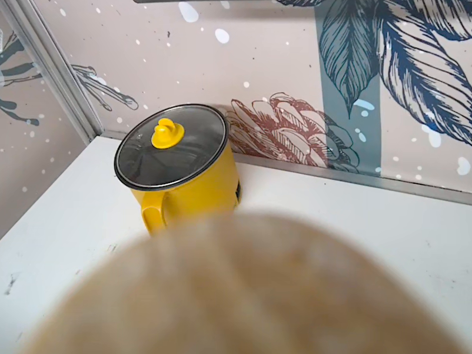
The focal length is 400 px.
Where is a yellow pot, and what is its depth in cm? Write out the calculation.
Position in the image: (176, 166)
Opposite edges: (122, 182), (231, 149)
Apparent span = √((231 − 122)² + (182 − 149)²) = 114 px
Actual span ≈ 15.6 cm
Distance from the camera = focal length × actual span / apparent span = 400 × 15.6 / 114 = 54.7 cm
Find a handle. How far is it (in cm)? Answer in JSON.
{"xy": [156, 198], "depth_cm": 51.7}
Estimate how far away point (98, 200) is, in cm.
72.1
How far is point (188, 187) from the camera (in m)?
0.530
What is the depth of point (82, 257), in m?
0.637
